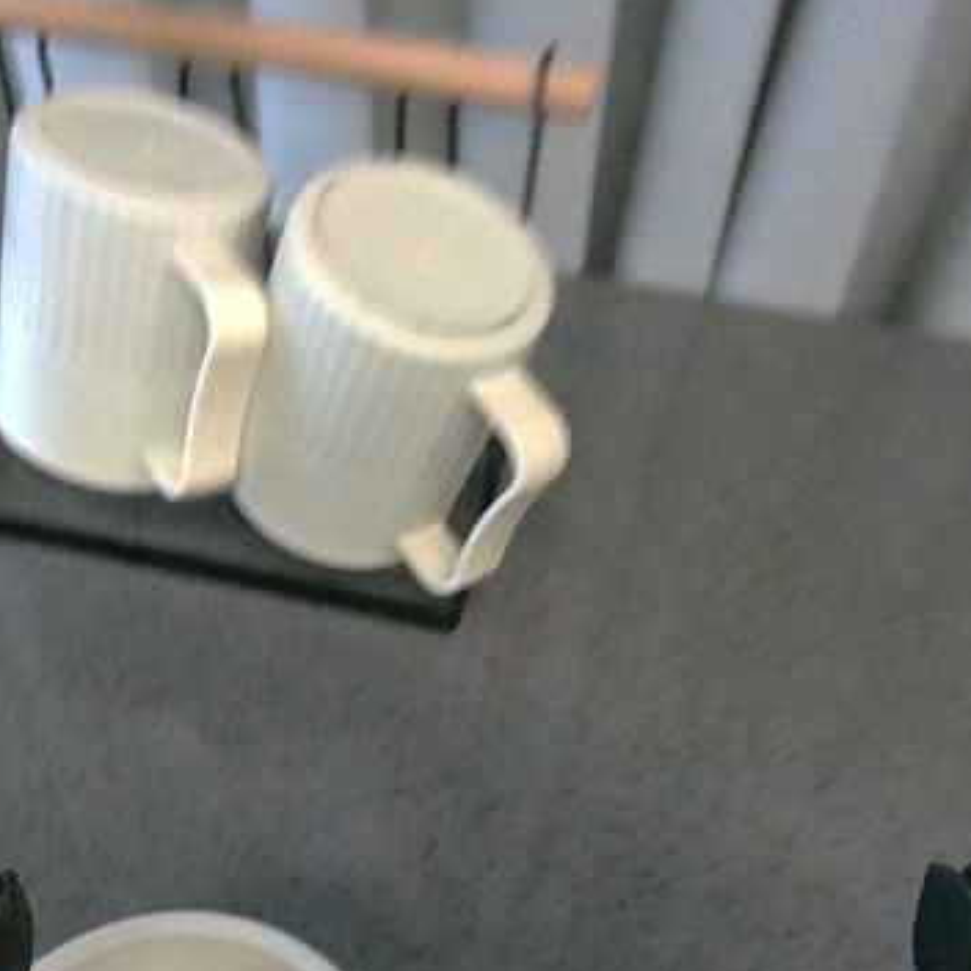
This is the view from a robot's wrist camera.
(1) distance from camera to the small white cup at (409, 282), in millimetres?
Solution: Close to 288 mm.
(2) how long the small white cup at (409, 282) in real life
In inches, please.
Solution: Best guess, 4.6 in.
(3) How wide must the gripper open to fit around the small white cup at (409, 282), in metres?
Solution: My estimate is 0.077 m.
